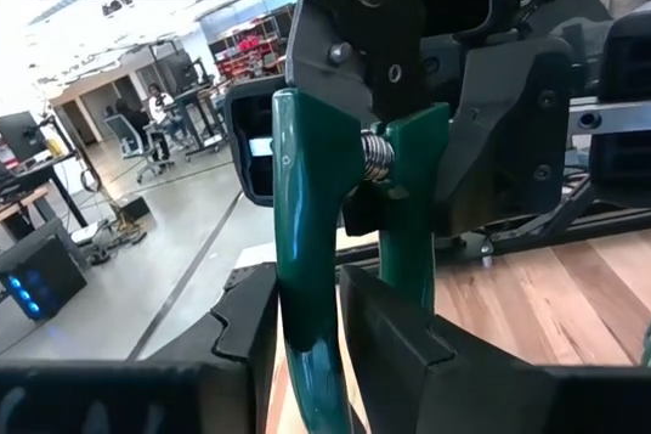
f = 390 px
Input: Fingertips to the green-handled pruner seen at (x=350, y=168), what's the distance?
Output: Approximately 3.5cm.
